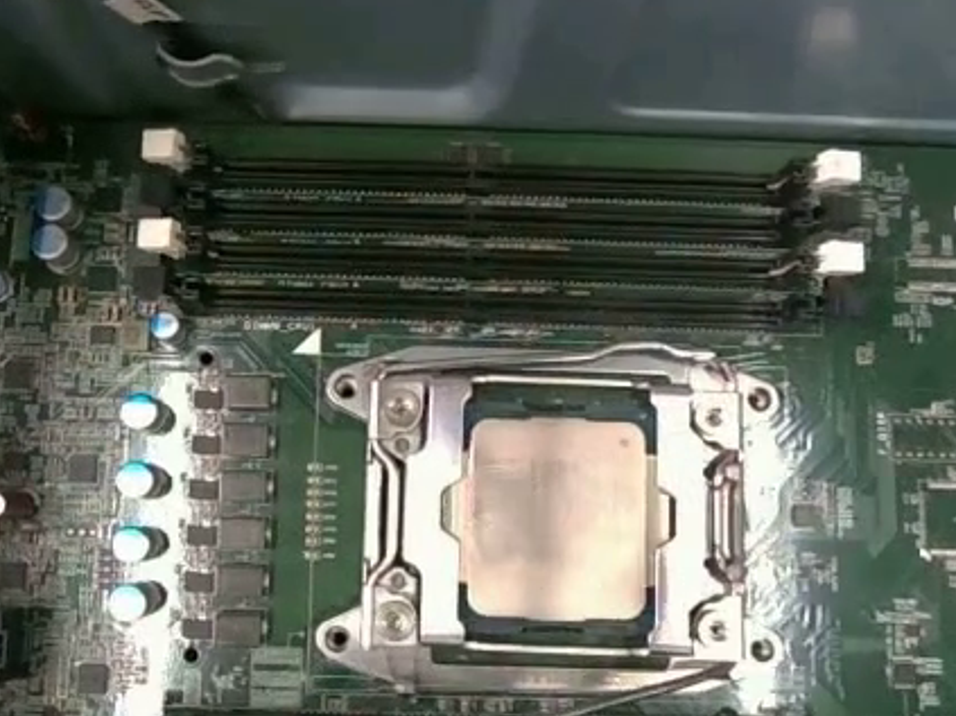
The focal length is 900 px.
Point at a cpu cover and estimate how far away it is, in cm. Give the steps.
Pixel: (412, 504)
Edge pixels: (366, 510), (745, 527)
Span in pixels = sqrt((745 - 366)^2 + (527 - 510)^2) = 379 px
Real span ≈ 8.3 cm
Depth = focal length * real span / span in pixels = 900 * 8.3 / 379 = 19.7 cm
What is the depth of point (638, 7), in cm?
16.5
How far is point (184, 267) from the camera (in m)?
0.20
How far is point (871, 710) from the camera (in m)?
0.20
